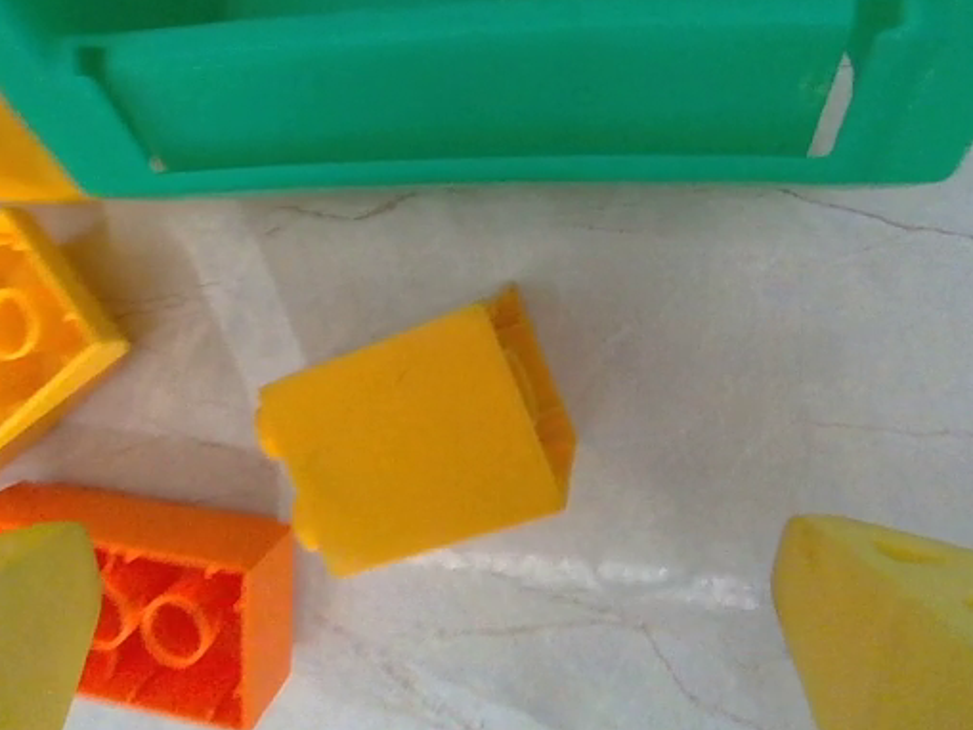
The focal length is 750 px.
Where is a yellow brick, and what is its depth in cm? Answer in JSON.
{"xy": [415, 436], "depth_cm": 10.8}
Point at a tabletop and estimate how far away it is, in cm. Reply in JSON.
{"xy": [738, 388], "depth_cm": 12.6}
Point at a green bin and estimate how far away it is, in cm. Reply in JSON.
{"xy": [486, 83], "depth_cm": 8.9}
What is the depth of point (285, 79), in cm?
9.3
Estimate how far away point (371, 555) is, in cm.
11.2
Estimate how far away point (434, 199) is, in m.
0.136
